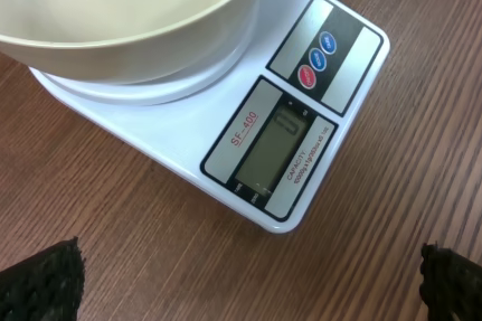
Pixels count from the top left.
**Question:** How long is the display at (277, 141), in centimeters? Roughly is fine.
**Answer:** About 5 centimeters.

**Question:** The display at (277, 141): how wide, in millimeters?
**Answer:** About 20 millimeters.

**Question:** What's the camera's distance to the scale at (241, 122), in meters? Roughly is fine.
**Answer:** About 0.21 meters.

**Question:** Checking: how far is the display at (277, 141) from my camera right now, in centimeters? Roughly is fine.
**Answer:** About 21 centimeters.

